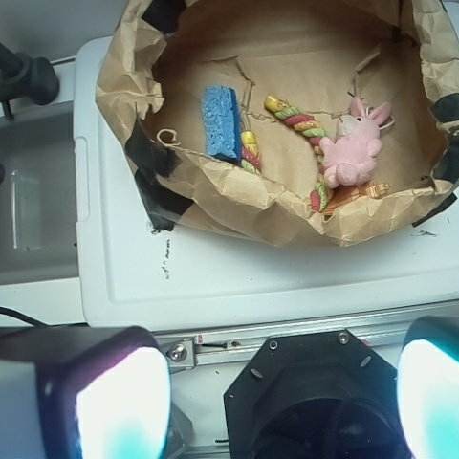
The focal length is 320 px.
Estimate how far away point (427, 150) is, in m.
0.278
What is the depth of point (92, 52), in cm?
30.8
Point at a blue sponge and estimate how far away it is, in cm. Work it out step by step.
Position in the image: (220, 107)
Endpoints: (205, 125), (239, 122)
Size in the image = √((239 − 205)² + (125 − 122)²) = 34 px
Physical size ≈ 3.0 cm
Distance = focal length × physical size / size in the image = 320 × 3.0 / 34 = 28.2 cm
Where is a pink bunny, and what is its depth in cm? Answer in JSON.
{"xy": [350, 155], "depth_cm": 24.7}
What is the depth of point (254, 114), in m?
0.293
